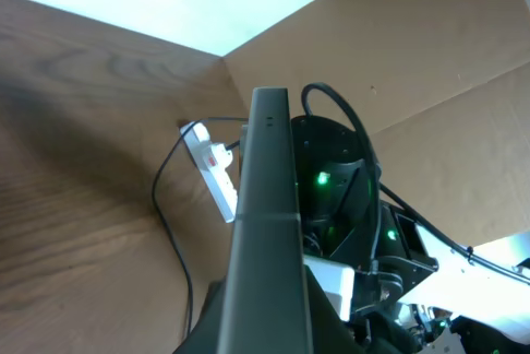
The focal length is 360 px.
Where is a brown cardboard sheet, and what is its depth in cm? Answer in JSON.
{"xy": [490, 158], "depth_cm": 91.3}
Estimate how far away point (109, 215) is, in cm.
44.2
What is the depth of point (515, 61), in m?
0.859
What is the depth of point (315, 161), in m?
0.223
